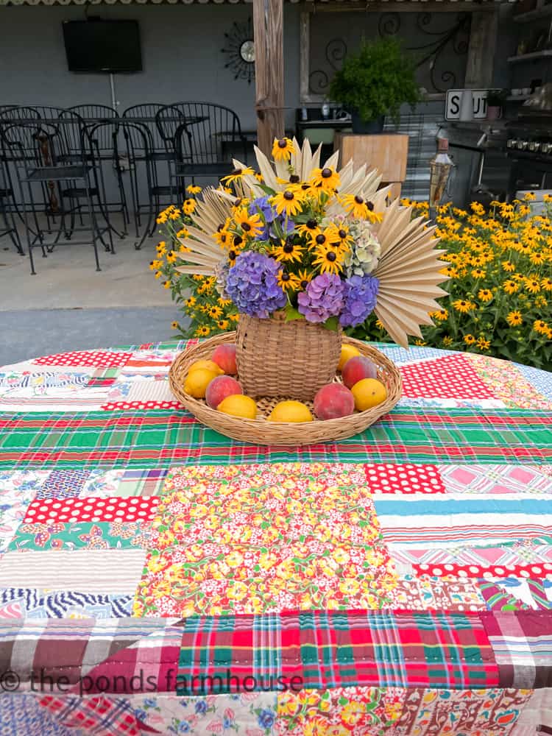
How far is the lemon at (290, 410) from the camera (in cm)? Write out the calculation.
Edge pixels: (268, 417), (313, 418)
Physical size ≈ 8.4 cm
Apparent size = sqrt((313 - 268)^2 + (418 - 417)^2) = 45 px
Focal length ≈ 570 px
Distance from the camera = focal length * physical size / apparent size = 570 * 8.4 / 45 = 106.4 cm
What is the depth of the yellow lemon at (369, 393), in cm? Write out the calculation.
Edge pixels: (353, 400), (385, 387)
Physical size ≈ 6.8 cm
Apparent size = sqrt((385 - 353)^2 + (400 - 387)^2) = 35 px
Distance from the camera = focal length * physical size / apparent size = 570 * 6.8 / 35 = 110.7 cm
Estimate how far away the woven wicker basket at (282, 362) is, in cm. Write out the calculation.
Edge pixels: (236, 353), (340, 353)
Physical size ≈ 20.7 cm
Apparent size = 340 - 236 = 104 px
Distance from the camera = focal length * physical size / apparent size = 570 * 20.7 / 104 = 113.5 cm
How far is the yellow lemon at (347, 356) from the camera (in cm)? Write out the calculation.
Edge pixels: (336, 369), (358, 350)
Physical size ≈ 6.7 cm
Apparent size = sqrt((358 - 336)^2 + (369 - 350)^2) = 29 px
Distance from the camera = focal length * physical size / apparent size = 570 * 6.7 / 29 = 131.7 cm
